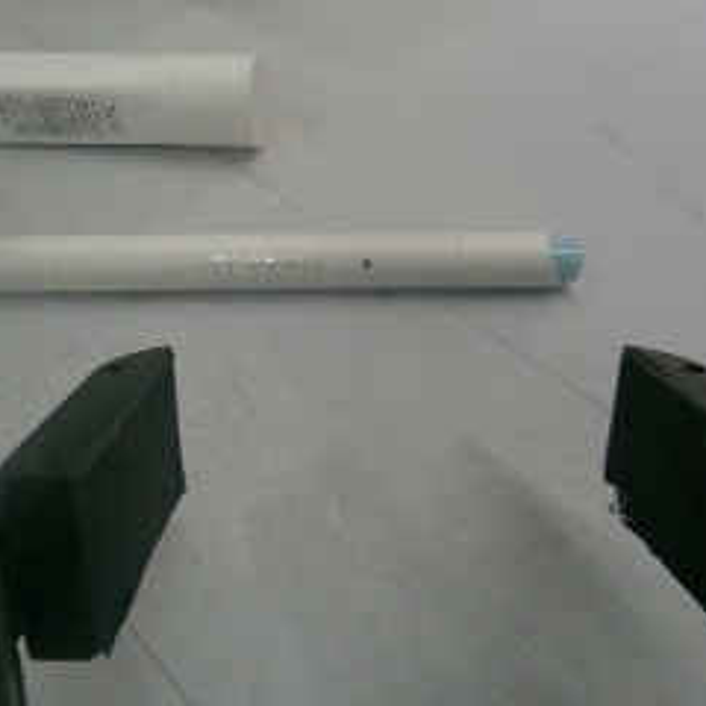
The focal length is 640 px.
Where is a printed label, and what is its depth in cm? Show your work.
Location: (101, 98)
Edge pixels: (1, 117), (122, 117)
Apparent size = 122 - 1 = 121 px
True size ≈ 3.5 cm
Depth = focal length · true size / apparent size = 640 · 3.5 / 121 = 18.5 cm
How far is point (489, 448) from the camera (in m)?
0.128
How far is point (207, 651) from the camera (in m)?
0.106
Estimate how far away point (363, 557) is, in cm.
11.5
